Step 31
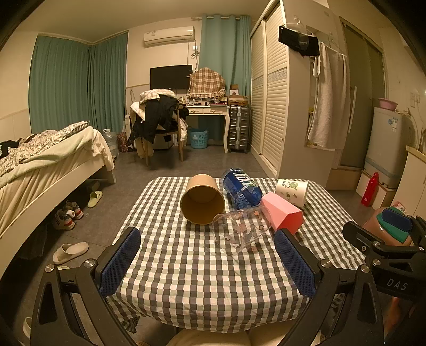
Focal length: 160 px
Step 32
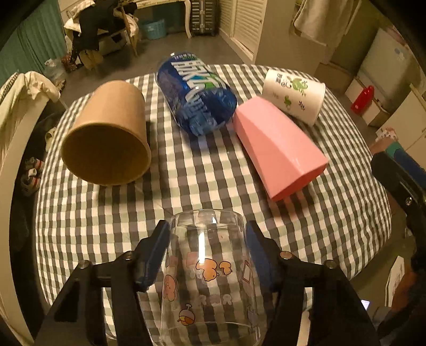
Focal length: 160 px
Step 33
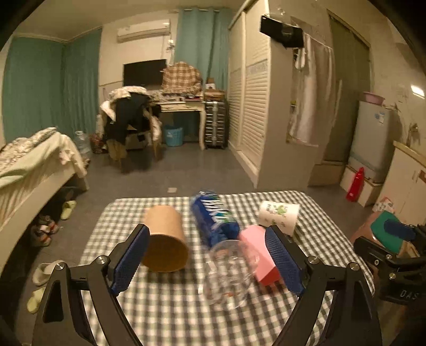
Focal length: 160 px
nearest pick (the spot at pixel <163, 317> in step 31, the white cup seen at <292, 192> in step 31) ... The spot at pixel <163, 317> in step 31
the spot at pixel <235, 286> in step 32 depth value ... 7.8 cm
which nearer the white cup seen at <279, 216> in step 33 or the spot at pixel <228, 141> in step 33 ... The white cup seen at <279, 216> in step 33
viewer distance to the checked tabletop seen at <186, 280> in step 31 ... 21.4 cm
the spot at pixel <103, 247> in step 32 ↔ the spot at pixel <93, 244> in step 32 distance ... 1.4 cm
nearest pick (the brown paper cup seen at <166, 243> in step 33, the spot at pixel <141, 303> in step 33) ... The spot at pixel <141, 303> in step 33
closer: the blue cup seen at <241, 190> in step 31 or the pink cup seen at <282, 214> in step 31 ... The pink cup
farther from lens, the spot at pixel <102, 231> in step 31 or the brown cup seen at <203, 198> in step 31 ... The spot at pixel <102, 231> in step 31
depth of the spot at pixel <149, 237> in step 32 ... 9.1 cm
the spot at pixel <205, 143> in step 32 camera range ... 18.5 cm
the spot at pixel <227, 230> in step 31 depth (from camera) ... 31.7 cm
